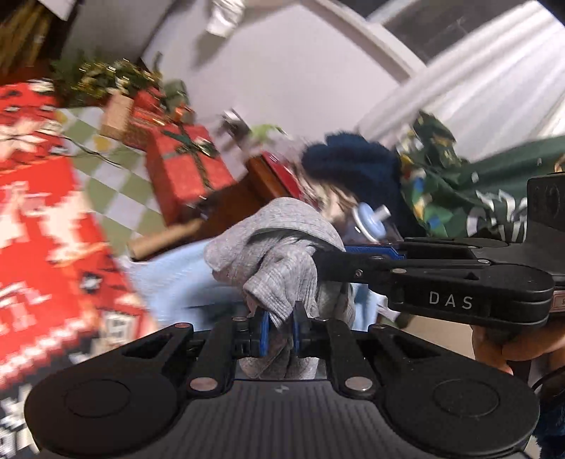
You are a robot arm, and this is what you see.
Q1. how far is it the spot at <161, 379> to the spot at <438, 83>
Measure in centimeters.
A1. Around 87.0 cm

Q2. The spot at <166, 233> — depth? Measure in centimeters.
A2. Around 81.0 cm

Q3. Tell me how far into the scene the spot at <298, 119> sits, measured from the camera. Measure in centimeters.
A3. Around 90.6 cm

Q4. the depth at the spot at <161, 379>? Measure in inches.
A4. Around 2.2 in

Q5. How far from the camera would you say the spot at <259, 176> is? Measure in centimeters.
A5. Around 59.8 cm

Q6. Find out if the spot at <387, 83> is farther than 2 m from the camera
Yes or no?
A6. No

